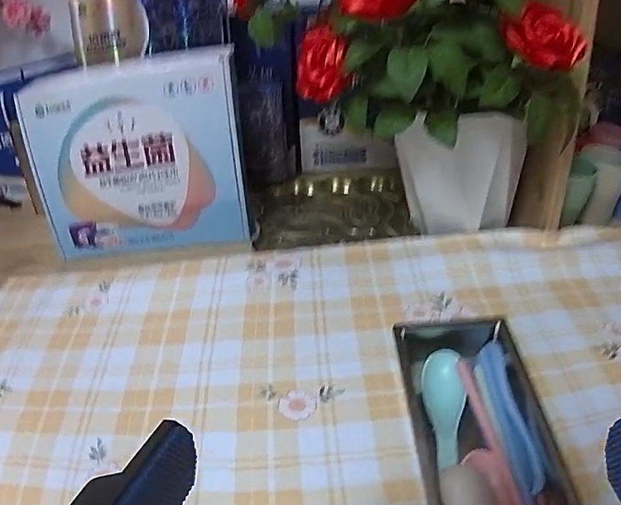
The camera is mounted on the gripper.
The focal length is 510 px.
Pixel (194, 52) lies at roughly 560 millimeters from the camera.
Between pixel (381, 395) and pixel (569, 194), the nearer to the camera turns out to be pixel (381, 395).
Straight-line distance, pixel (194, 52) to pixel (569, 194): 479 millimeters.
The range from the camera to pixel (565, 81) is 429 millimeters.
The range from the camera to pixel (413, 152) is 534 millimeters.
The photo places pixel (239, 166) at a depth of 596 millimeters.
